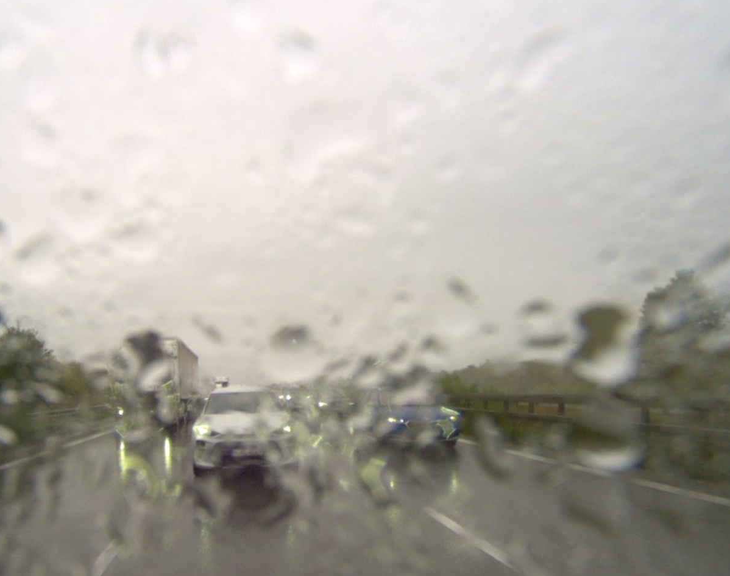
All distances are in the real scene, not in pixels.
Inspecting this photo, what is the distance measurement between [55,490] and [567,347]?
7541 centimetres

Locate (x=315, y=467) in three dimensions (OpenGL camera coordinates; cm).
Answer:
(-103, -357, -1075)

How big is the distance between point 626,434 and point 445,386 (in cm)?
1015

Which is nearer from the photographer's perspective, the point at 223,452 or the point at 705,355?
the point at 223,452

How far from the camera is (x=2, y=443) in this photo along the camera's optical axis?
17032mm

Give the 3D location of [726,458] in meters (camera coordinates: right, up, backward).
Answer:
(5.06, -2.57, -9.20)

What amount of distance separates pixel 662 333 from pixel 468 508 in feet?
252

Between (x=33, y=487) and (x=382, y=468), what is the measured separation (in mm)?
6562

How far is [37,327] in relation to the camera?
3217cm

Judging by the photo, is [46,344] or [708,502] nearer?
[708,502]

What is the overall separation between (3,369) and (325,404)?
16.8 metres

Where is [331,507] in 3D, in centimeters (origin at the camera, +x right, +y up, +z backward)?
(-48, -299, -733)

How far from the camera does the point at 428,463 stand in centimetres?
1277

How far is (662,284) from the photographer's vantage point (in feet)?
267

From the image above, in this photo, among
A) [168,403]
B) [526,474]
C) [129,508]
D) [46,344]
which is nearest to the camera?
[129,508]

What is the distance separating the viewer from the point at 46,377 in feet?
102

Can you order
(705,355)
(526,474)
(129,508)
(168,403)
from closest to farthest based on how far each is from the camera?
(129,508)
(526,474)
(168,403)
(705,355)

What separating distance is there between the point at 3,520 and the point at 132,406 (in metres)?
15.4

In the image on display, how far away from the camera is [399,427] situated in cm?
1307

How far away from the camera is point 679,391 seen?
4478cm

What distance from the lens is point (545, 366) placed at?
74101 mm

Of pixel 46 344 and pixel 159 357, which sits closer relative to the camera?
pixel 159 357

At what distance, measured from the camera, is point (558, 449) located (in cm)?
1292
